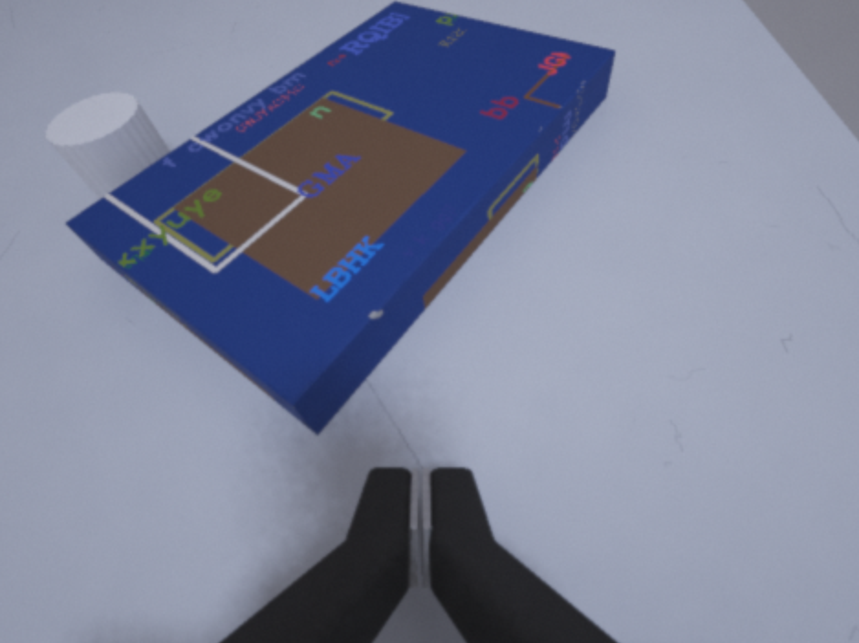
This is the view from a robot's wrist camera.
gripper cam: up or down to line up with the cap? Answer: Up.
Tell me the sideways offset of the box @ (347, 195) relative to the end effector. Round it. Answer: Left: 0.02 meters.
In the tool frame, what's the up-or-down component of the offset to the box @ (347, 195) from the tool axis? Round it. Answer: Up: 0.06 meters.
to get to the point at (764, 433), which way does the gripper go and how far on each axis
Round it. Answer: Right: 0.08 meters / up: 0.01 meters / forward: 0.01 meters.
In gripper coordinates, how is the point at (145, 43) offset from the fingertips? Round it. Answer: Left: 0.16 meters / up: 0.15 meters / forward: 0.21 meters.
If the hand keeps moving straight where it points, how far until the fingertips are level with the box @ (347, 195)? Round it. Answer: 0.06 meters.
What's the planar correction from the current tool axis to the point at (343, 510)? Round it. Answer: Left: 0.02 meters / down: 0.01 meters.
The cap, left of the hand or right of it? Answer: Left.
